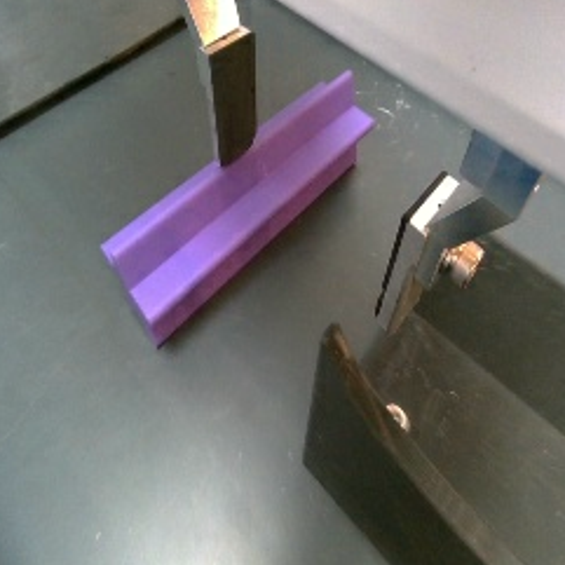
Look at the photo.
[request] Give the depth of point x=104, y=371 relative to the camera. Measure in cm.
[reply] It's about 16.7 centimetres away.
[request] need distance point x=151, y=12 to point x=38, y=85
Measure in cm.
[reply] approx 9.6 centimetres
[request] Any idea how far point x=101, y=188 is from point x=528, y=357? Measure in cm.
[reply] Around 23.5 centimetres.
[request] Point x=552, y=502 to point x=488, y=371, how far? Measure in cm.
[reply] Around 4.3 centimetres, point to point.
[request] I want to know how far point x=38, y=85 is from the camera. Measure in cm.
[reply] It's roughly 24.8 centimetres from the lens.
